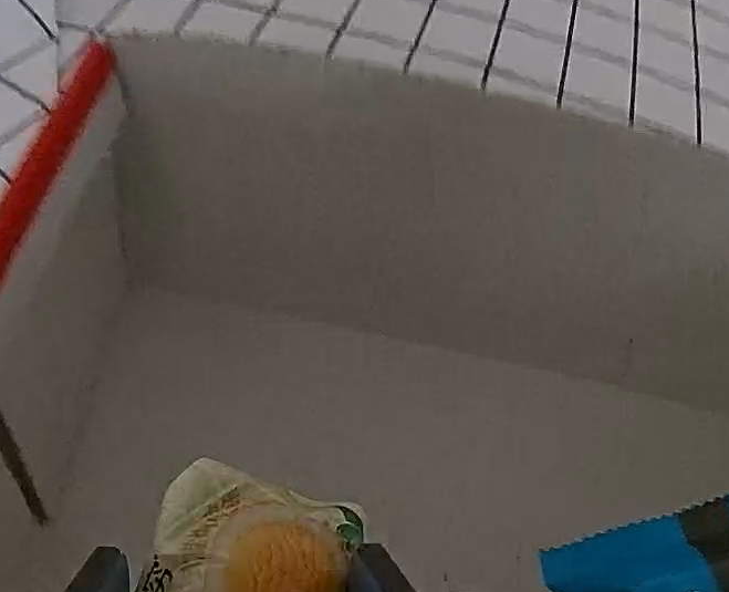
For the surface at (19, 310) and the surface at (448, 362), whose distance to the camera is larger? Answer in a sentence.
That's the surface at (448, 362).

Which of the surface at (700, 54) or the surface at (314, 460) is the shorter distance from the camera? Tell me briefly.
The surface at (314, 460), I think.

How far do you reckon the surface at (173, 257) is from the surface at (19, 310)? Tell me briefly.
Around 0.099 metres, point to point.

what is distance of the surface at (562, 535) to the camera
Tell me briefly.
About 0.259 metres.

